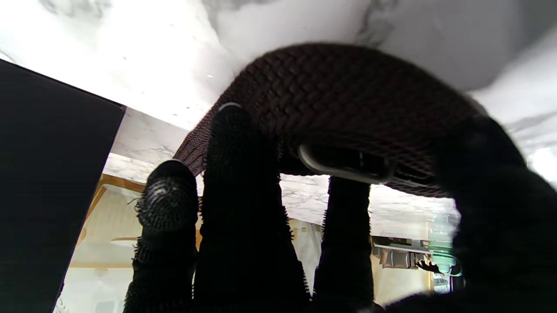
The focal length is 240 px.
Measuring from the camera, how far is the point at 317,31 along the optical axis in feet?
0.267

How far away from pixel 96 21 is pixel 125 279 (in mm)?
623

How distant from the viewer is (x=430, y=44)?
8.0 cm

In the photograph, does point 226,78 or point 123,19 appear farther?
point 226,78

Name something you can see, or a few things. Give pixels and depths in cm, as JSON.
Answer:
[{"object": "woven roll", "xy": [348, 91], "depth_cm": 7.8}]

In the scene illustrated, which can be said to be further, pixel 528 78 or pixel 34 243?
pixel 34 243

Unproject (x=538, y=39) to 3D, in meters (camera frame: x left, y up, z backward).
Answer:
(-0.082, 0.037, -0.071)

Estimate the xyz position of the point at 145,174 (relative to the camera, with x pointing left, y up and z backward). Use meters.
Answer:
(0.201, -0.024, -0.376)

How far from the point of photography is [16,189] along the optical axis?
0.118 meters

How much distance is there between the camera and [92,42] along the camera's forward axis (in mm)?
101

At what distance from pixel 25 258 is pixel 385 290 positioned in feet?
8.796

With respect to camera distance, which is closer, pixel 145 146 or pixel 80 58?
pixel 80 58

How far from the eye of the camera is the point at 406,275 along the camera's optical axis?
94.43 inches

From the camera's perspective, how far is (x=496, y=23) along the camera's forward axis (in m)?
0.069

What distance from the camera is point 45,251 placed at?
0.397 ft

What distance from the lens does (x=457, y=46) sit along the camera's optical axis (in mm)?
79

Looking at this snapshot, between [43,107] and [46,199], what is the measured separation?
5.0 cm

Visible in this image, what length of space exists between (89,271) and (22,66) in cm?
53.0
